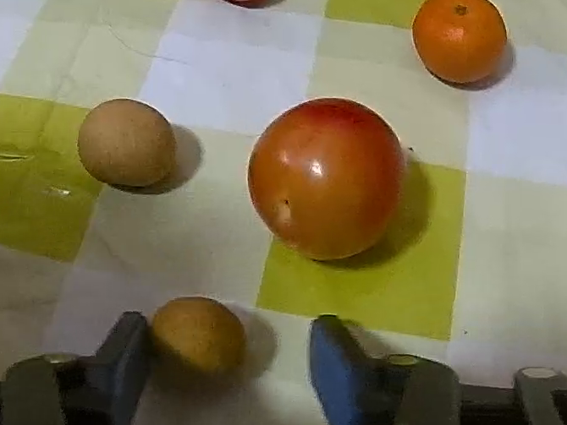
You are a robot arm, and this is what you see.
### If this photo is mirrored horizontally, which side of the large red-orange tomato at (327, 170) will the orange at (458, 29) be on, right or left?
left

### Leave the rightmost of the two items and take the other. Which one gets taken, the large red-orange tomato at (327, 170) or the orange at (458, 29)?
the large red-orange tomato

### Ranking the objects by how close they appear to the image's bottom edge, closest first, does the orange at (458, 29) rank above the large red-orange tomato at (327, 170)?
no

